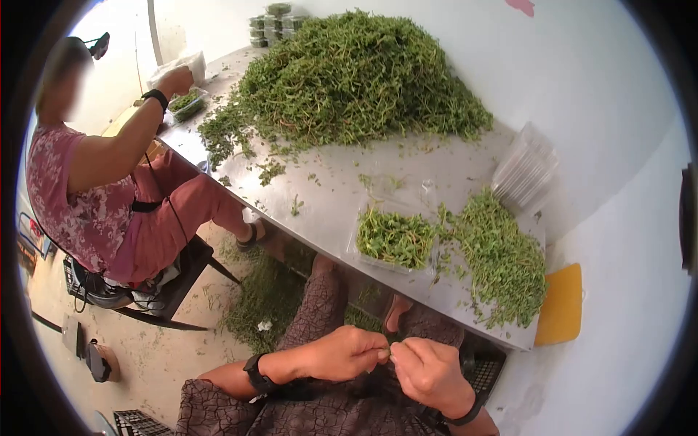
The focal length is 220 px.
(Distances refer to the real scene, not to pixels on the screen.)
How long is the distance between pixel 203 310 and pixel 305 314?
0.841 m

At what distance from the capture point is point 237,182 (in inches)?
14.71

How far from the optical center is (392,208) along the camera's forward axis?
0.396 m

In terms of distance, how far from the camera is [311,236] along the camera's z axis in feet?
1.150

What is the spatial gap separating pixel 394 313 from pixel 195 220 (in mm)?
744

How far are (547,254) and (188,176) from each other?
5.450 ft

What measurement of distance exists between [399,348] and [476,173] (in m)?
0.446

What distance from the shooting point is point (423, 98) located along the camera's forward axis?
1.743 ft

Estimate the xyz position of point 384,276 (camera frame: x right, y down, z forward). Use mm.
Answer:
(43, 89, 336)

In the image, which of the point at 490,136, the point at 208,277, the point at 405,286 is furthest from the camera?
the point at 208,277

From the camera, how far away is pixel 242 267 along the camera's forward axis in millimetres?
1021

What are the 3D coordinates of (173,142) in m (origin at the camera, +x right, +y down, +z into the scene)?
(-0.467, -0.193, 0.401)

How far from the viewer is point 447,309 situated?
12.65 inches

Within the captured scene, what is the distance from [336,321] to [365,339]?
0.822 ft

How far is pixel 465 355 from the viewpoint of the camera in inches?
32.44

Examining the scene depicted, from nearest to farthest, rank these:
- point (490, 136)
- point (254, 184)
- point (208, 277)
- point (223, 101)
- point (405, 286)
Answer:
1. point (405, 286)
2. point (254, 184)
3. point (223, 101)
4. point (490, 136)
5. point (208, 277)

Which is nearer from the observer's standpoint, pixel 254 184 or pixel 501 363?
pixel 254 184

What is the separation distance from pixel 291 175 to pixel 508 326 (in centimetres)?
50.6

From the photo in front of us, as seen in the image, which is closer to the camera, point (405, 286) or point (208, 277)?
point (405, 286)

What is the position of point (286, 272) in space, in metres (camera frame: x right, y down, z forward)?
(-0.310, 0.234, 0.926)

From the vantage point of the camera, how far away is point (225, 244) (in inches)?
41.90

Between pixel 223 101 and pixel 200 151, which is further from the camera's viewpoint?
pixel 223 101

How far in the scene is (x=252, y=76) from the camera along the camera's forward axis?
1.569 feet
